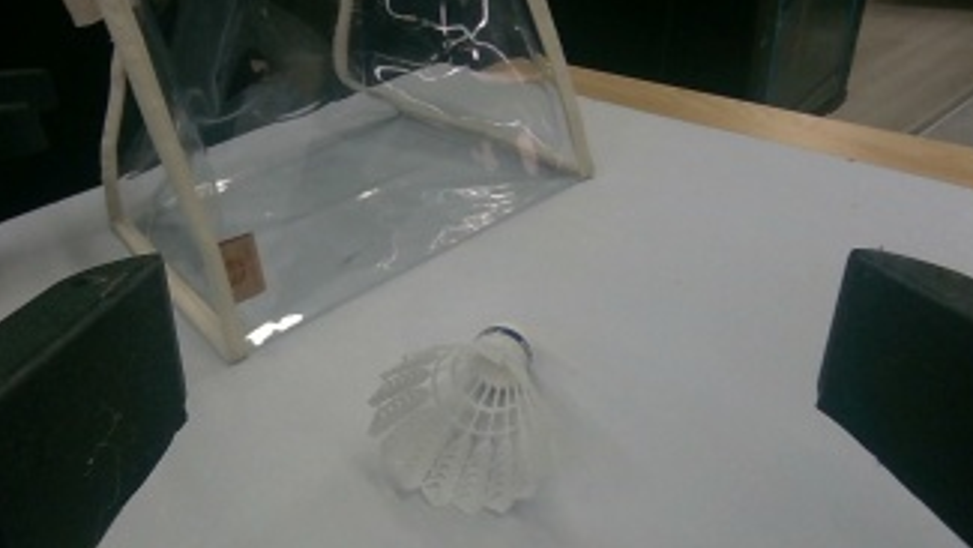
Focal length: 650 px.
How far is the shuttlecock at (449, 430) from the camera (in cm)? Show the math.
Real size ≈ 7.1 cm
Edges: (371, 450), (543, 407)
Size in pixels = sqrt((543 - 371)^2 + (450 - 407)^2) = 177 px
Distance = focal length * real size / size in pixels = 650 * 7.1 / 177 = 26.1 cm
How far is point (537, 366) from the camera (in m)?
0.286
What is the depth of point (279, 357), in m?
0.311
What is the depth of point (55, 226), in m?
0.460
